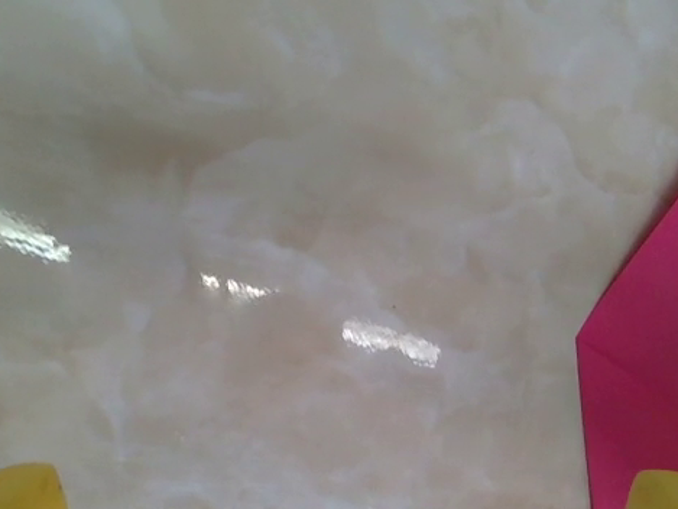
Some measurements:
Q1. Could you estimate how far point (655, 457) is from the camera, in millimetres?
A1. 191 mm

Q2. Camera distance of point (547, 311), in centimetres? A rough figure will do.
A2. 17 cm

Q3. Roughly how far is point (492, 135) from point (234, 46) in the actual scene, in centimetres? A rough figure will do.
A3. 7 cm

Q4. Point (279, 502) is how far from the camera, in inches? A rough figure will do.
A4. 6 in

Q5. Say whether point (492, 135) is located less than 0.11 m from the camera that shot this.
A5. nope

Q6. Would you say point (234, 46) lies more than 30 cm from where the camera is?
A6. nope

